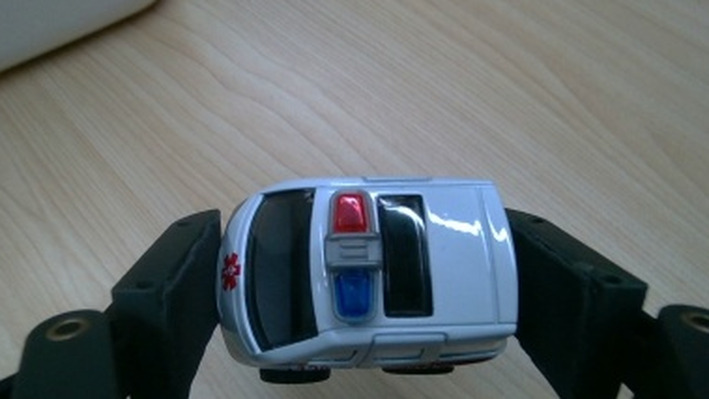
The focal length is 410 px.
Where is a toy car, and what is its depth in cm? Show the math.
Pixel: (367, 280)
Endpoints: (218, 287), (515, 266)
Span in the image = √((515 − 218)² + (287 − 266)²) = 298 px
True span ≈ 6.0 cm
Distance from the camera = focal length × true span / span in the image = 410 × 6.0 / 298 = 8.3 cm
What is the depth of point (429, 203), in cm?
8.2
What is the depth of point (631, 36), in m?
0.222
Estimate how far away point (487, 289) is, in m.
0.077
